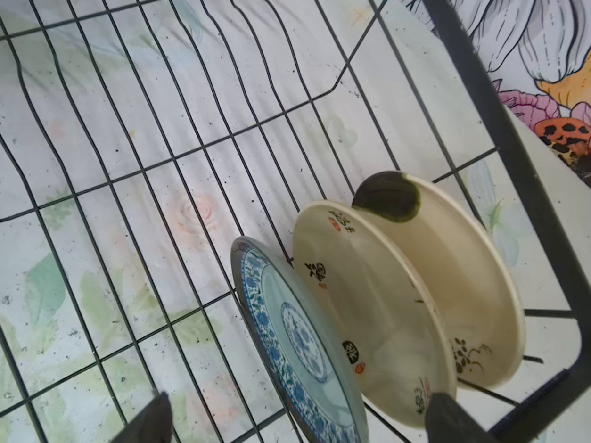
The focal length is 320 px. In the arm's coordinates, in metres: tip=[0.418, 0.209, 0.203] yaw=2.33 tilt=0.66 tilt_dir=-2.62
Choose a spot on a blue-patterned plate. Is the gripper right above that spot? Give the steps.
Blue-patterned plate: at (289, 325)
Going straight down, the gripper lands at: (260, 334)
Offset right in the picture ~ 0.017 m
Offset up in the picture ~ 0.010 m
Picture right, in the arm's axes = (cos(yaw), sin(yaw)) = (cos(2.33), sin(2.33)) = (-0.688, 0.725)
Picture up, in the arm's axes = (-sin(yaw), cos(yaw)) = (-0.725, -0.688)
Move = offset right * picture right + offset up * picture up = 0.017 * (-0.688, 0.725) + 0.010 * (-0.725, -0.688) = (-0.019, 0.005) m
Goal = tip + move = (0.418, 0.209) + (-0.019, 0.005) = (0.399, 0.214) m
Length of the move = sqrt((-0.019)**2 + 0.005**2) = 0.01965 m
Lined up (within 0.02 m)? 0.01965 < 0.02, so yes
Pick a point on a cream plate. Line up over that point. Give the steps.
Cream plate: at (439, 236)
Going straight down, the gripper lands at: (260, 334)
Offset right in the picture ~ 0.100 m
Offset up in the picture ~ 0.062 m
Picture right, in the arm's axes = (cos(yaw), sin(yaw)) = (cos(2.33), sin(2.33)) = (-0.688, 0.725)
Picture up, in the arm's axes = (-sin(yaw), cos(yaw)) = (-0.725, -0.688)
Move = offset right * picture right + offset up * picture up = 0.100 * (-0.688, 0.725) + 0.062 * (-0.725, -0.688) = (-0.114, 0.030) m
Goal = tip + move = (0.418, 0.209) + (-0.114, 0.030) = (0.304, 0.239) m
Length of the move = sqrt((-0.114)**2 + 0.030**2) = 0.118 m
Lined up to begin with (within 0.02 m)? 0.118 >= 0.02, so no
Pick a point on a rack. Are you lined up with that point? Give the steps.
Rack: at (509, 435)
Going straight down, the gripper lands at: (260, 334)
Offset right in the picture ~ 0.110 m
Offset up in the picture ~ -0.032 m
Picture right, in the arm's axes = (cos(yaw), sin(yaw)) = (cos(2.33), sin(2.33)) = (-0.688, 0.725)
Picture up, in the arm's axes = (-sin(yaw), cos(yaw)) = (-0.725, -0.688)
Move = offset right * picture right + offset up * picture up = 0.110 * (-0.688, 0.725) + (-0.032) * (-0.725, -0.688) = (-0.052, 0.102) m
Goal = tip + move = (0.418, 0.209) + (-0.052, 0.102) = (0.366, 0.311) m
Length of the move = sqrt((-0.052)**2 + 0.102**2) = 0.114 m
Lined up (within 0.02 m)? 0.114 >= 0.02, so no
